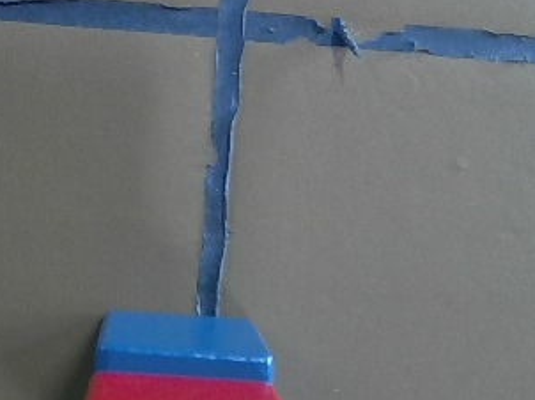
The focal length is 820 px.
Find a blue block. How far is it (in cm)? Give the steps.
Pixel: (142, 342)
Edge pixels: (99, 339), (269, 350)
Apparent span = sqrt((269 - 99)**2 + (350 - 339)**2) = 170 px
Physical span ~ 4.9 cm
Distance from the camera = focal length * physical span / apparent span = 820 * 4.9 / 170 = 23.6 cm
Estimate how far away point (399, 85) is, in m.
0.28
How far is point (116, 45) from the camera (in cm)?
27.8
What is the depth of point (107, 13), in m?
0.28
